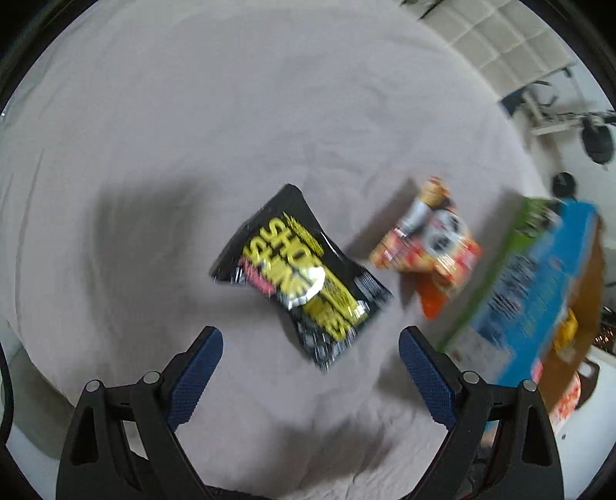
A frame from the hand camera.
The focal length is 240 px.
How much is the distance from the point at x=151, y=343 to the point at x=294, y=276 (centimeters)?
~13.4 centimeters
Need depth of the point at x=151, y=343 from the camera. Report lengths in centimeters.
Around 15.4 centimeters.
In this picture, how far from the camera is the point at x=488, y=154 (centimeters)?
Estimated at 17.1 centimeters.
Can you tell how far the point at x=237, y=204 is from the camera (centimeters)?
Looks like 14.9 centimeters.
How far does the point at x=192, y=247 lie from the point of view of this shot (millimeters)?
That's 149 millimeters.
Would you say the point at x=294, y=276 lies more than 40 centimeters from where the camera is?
No.
